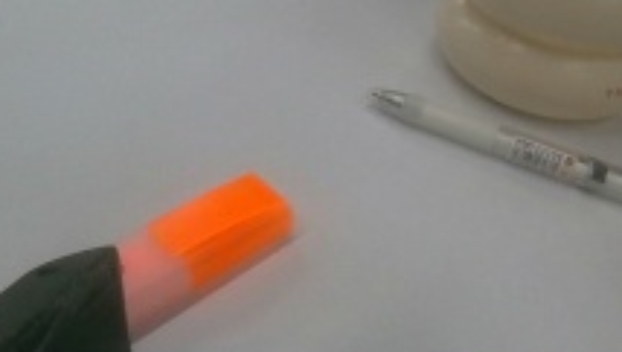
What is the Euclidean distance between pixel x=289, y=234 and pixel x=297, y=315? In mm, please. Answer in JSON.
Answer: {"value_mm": 32}
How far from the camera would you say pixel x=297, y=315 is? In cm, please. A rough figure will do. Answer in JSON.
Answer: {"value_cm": 18}
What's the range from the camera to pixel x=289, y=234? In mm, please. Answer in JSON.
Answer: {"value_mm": 206}
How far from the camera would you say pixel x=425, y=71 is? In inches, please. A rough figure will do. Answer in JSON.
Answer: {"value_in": 11}
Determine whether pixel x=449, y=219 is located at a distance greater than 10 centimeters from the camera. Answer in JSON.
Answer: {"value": true}
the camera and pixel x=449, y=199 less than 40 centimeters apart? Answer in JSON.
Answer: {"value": true}
